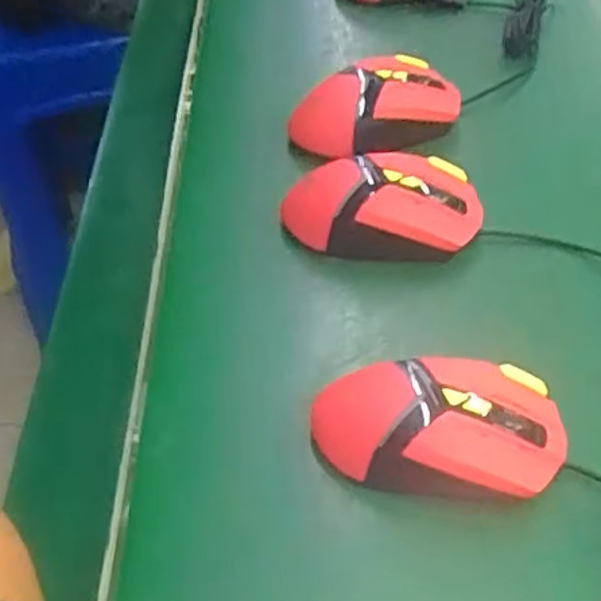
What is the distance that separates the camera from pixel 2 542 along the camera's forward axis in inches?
12.79

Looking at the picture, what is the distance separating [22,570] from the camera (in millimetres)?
324

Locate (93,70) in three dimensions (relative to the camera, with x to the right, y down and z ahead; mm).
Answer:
(-291, -326, 1207)

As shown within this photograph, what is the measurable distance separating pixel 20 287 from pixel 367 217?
1.409 metres

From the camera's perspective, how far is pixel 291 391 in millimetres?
426

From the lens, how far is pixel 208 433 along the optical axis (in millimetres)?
418

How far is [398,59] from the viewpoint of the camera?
0.603m

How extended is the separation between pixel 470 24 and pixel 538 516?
19.13 inches

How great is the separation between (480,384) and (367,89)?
10.46 inches

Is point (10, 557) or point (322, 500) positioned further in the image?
point (322, 500)

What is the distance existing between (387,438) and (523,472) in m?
0.066

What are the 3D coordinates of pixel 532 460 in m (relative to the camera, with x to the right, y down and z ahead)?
(0.110, 0.075, 0.362)

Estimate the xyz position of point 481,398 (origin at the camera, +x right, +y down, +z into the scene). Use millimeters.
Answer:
(87, 46, 370)

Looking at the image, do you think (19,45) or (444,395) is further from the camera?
(19,45)

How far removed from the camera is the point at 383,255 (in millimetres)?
495

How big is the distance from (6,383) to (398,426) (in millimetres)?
1675

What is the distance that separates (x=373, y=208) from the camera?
18.90 inches

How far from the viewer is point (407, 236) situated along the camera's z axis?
1.570ft

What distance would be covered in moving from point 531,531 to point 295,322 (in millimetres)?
182

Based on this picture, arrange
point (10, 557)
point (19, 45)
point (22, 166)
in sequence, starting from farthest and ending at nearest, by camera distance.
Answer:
point (22, 166)
point (19, 45)
point (10, 557)

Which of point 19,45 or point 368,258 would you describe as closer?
point 368,258

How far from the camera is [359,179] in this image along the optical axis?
0.489 metres

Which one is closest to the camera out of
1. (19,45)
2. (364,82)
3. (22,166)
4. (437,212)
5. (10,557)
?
(10,557)
